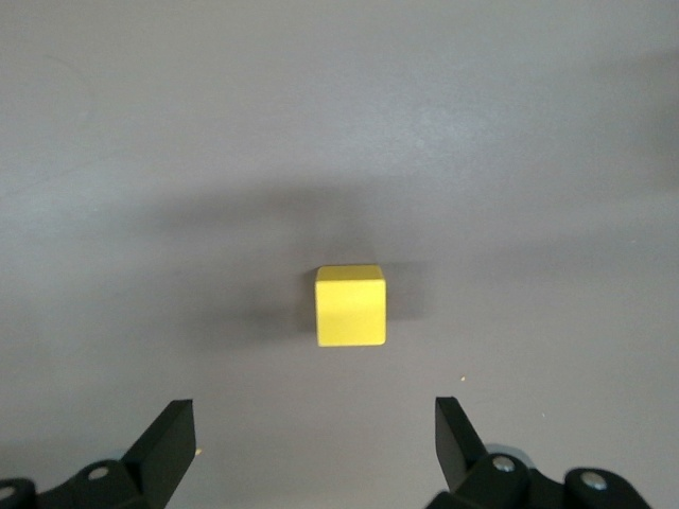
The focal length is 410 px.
distance camera to the block at (350, 304)	293 mm
point (292, 353) observed depth	353 mm
proximity winner point (71, 91) vs point (344, 421)	point (71, 91)
point (298, 347) / the block at (350, 304) distance	85 mm
depth of point (298, 347)	351 mm
